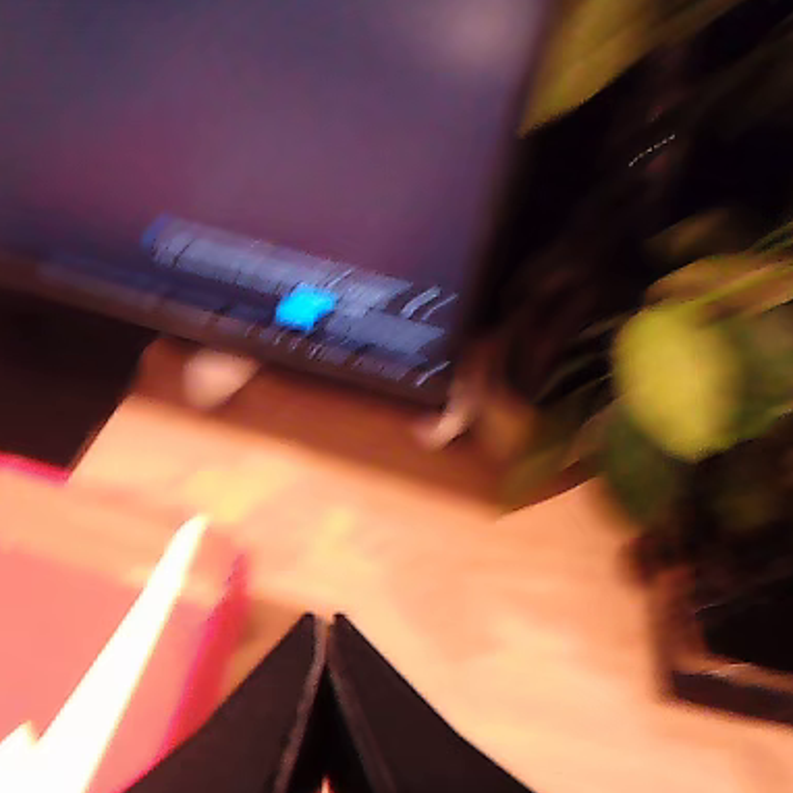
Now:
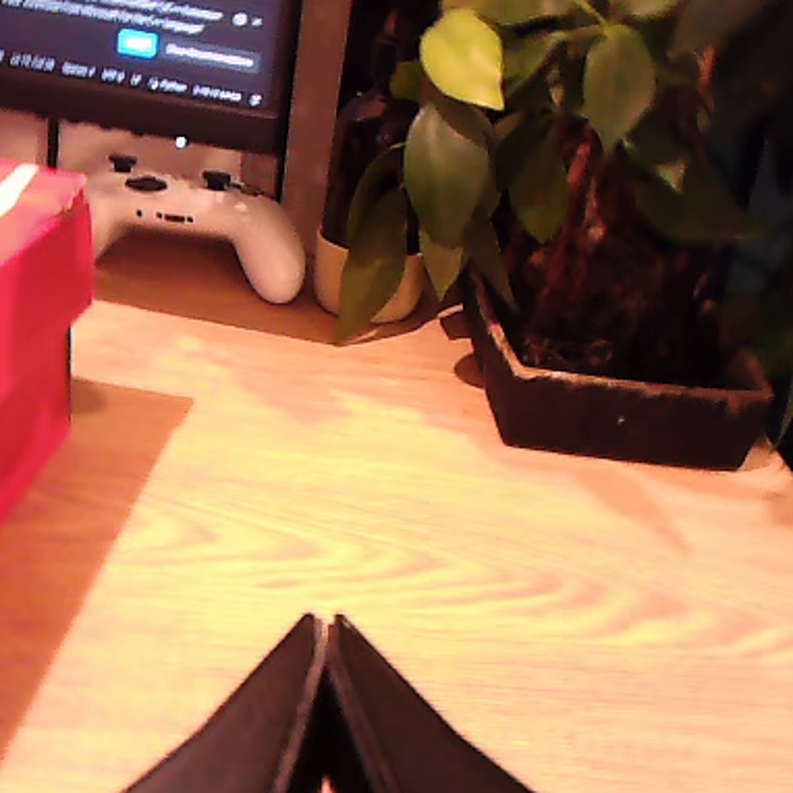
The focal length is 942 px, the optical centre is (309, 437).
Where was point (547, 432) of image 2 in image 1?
[705, 702]
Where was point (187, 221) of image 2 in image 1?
hidden
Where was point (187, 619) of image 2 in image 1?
out of view
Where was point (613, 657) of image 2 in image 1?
out of view
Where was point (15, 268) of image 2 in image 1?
[177, 718]
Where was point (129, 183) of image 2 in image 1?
hidden
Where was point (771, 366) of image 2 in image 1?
out of view
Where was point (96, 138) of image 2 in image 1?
hidden
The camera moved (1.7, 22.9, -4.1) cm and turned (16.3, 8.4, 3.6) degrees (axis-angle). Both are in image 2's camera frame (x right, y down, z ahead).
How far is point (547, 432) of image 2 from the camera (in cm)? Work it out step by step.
In image 1: (705, 702)
Lens distortion: small
Corrected for the turn = (705, 702) rotated by (-16.3, -8.4, -3.6) degrees = (614, 977)
Parallax in y = 977 − 432 = 545 px
Pixels from centre = 977 − 437 = 540 px
Depth = (focal length × move down − pixels from centre × move ahead) ÷ parallax = (942 × 22.9 − 540 × (-4.1)) ÷ 545 = (21571.8 − (-2214)) ÷ 545 = 23785.8 ÷ 545 = 43.6 cm
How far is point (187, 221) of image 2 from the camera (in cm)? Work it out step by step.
In image 1: hidden, so can't triangulate
Estimated depth ≈ 55.2 cm
